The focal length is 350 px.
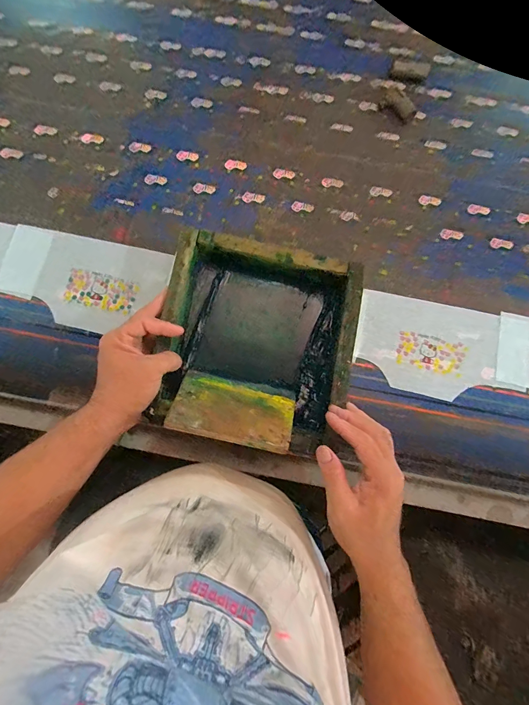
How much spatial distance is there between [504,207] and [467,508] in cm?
45.3

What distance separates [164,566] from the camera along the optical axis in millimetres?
282

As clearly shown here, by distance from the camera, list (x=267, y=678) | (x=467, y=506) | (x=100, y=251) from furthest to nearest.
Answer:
1. (x=100, y=251)
2. (x=467, y=506)
3. (x=267, y=678)

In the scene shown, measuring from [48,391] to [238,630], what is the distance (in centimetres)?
39.6

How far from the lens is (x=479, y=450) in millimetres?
490

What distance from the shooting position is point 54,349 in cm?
48.4

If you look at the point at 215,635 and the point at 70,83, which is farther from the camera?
the point at 70,83

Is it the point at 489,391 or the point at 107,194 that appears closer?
the point at 489,391

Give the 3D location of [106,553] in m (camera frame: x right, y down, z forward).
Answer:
(-0.134, 0.170, 0.293)

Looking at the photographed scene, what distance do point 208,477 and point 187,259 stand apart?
27.7cm

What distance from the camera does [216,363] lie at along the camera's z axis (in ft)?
1.596

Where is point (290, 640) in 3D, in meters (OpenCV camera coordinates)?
(0.020, 0.226, 0.271)

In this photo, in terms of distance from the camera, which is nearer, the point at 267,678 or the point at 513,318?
the point at 267,678

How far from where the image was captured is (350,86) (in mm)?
581

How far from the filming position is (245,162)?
1.799 feet

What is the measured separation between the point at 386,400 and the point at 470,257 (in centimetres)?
25.3

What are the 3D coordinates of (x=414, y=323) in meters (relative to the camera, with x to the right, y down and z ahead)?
(0.218, -0.042, 0.502)

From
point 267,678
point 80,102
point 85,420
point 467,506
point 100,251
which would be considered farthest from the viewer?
point 80,102

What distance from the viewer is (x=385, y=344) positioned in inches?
19.44

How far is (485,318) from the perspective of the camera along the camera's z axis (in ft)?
1.631

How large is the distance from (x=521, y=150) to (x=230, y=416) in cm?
62.8

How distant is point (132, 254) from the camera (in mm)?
506

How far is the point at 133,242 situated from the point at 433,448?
0.528 m
